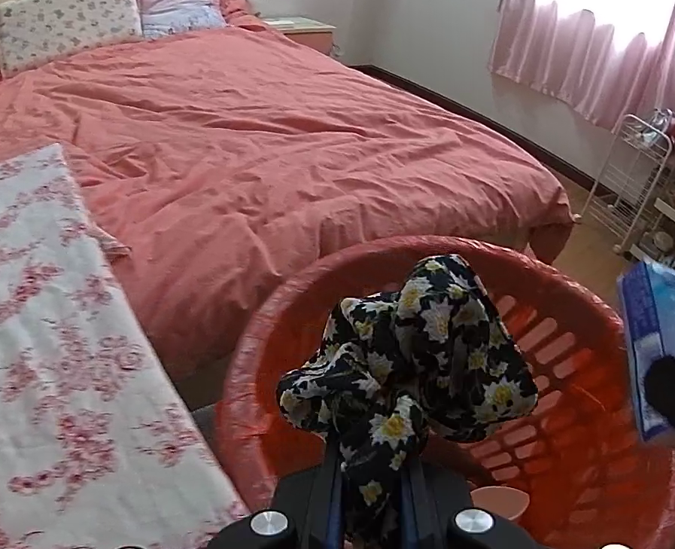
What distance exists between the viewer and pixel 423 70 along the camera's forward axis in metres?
2.784

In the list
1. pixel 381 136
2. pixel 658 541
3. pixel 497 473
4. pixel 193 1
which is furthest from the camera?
pixel 193 1

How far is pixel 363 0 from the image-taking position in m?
2.751

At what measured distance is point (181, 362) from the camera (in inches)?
24.46

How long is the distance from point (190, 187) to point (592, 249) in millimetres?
1608

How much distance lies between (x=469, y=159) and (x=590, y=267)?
92.3cm

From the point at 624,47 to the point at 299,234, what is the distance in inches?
76.83

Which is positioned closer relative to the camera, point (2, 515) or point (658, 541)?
point (2, 515)

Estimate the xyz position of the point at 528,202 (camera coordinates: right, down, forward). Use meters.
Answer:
(0.451, -0.178, 1.034)

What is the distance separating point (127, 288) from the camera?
1.958 ft

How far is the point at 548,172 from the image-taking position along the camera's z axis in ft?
3.645

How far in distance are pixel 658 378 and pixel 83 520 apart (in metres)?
0.221

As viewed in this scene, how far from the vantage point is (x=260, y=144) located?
99.4cm

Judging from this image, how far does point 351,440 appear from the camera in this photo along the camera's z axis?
9.6 cm

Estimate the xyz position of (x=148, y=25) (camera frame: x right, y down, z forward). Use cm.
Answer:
(-87.8, -115.1, 179.0)

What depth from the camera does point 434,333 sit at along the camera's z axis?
103 millimetres

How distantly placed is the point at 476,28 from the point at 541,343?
2603mm

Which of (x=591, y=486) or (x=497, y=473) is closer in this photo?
(x=591, y=486)

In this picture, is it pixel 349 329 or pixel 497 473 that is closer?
pixel 349 329

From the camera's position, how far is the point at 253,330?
0.254 m

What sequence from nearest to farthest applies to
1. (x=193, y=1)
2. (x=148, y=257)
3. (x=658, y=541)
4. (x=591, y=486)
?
1. (x=658, y=541)
2. (x=591, y=486)
3. (x=148, y=257)
4. (x=193, y=1)

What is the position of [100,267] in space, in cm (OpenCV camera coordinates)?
(-15.0, -0.7, 26.7)

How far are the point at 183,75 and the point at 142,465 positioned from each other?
4.970ft
